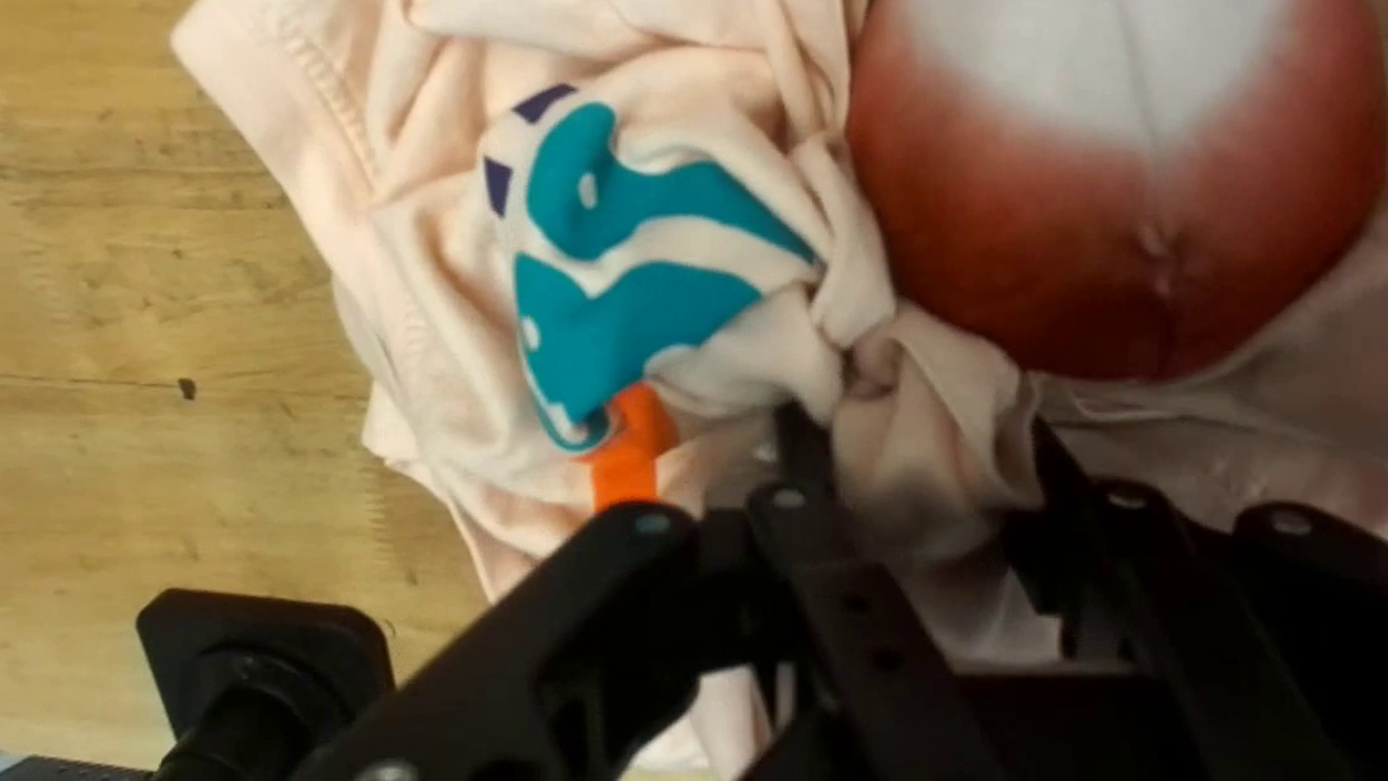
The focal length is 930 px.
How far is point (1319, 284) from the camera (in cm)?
14.5
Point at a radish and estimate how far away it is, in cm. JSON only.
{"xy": [1117, 145], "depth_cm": 13.9}
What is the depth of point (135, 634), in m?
0.29
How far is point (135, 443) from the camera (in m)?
0.26
